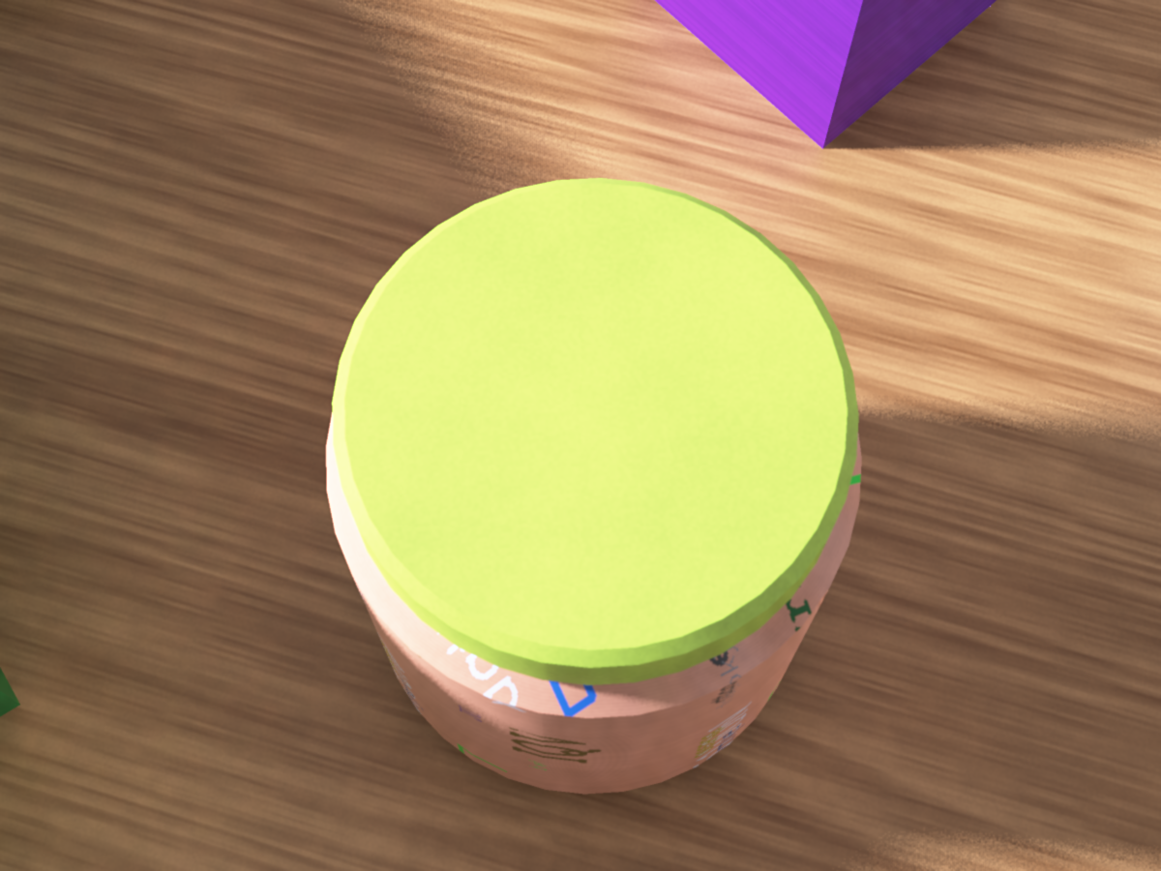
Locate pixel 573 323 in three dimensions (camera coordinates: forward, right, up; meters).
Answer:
(0.246, -0.001, 0.017)

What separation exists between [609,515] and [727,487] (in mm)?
17

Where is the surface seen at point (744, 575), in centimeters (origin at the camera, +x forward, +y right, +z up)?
(23.2, 2.3, -2.0)

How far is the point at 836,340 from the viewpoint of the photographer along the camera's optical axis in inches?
9.70

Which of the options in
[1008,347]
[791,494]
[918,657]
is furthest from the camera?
[1008,347]

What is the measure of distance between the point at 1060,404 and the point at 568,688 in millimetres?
151

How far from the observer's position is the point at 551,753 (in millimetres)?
275

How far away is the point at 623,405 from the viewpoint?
0.24 meters

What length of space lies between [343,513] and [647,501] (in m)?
0.05

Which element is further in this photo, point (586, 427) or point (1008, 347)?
point (1008, 347)

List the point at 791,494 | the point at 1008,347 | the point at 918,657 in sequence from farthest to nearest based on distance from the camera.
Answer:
the point at 1008,347 > the point at 918,657 > the point at 791,494

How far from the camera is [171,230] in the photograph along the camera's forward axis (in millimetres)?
359

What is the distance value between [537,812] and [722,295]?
0.12 metres

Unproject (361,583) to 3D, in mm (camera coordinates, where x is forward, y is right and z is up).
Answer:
(252, -33, -22)

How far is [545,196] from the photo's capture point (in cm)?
25.4

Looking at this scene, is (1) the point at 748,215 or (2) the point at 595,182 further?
(1) the point at 748,215

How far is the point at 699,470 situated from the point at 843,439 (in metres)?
0.02

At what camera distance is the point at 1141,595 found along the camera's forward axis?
1.086 feet

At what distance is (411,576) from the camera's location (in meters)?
0.23

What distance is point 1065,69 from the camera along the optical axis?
0.38m

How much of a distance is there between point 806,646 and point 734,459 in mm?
99

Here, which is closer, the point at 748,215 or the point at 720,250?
the point at 720,250

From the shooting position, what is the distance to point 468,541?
0.23m
